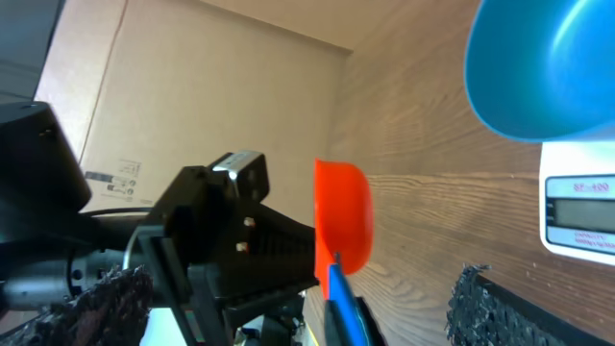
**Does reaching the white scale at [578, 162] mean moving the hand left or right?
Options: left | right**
right

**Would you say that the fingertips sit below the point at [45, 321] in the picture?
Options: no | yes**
no

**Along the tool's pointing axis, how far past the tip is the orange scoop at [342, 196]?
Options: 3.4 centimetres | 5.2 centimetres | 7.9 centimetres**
5.2 centimetres

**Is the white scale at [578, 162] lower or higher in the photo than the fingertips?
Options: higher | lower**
higher

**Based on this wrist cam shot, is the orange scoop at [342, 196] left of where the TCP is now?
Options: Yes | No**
No

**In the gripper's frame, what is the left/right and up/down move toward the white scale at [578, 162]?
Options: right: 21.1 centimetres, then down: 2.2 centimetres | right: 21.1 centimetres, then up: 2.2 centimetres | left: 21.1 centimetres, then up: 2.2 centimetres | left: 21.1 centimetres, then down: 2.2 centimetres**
right: 21.1 centimetres, then down: 2.2 centimetres

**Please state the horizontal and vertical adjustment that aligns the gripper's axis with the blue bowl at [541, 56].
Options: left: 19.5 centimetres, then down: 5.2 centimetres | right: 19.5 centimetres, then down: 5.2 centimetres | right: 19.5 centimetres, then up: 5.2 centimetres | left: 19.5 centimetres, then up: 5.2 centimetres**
right: 19.5 centimetres, then up: 5.2 centimetres

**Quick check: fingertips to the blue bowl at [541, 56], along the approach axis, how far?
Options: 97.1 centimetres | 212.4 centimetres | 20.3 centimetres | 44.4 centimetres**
20.3 centimetres

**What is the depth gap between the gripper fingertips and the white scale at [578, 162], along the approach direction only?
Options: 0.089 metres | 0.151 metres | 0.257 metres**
0.151 metres

